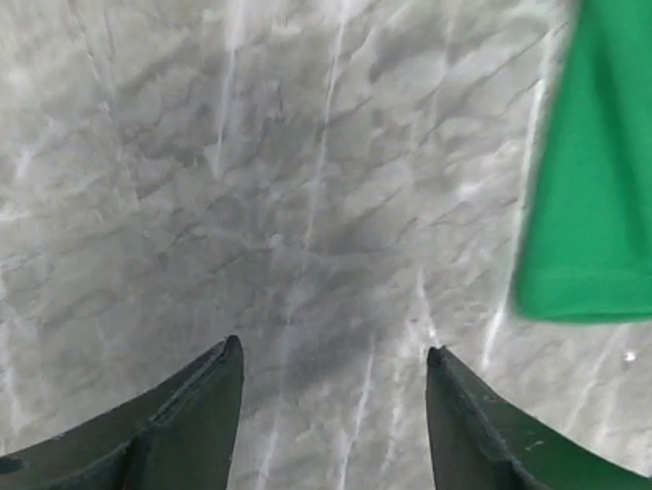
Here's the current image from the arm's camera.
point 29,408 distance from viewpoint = 6 inches
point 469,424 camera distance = 4 inches
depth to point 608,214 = 9 inches
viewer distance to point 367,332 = 8 inches
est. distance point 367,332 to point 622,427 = 6 inches
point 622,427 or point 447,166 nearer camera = point 447,166
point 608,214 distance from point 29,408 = 8 inches
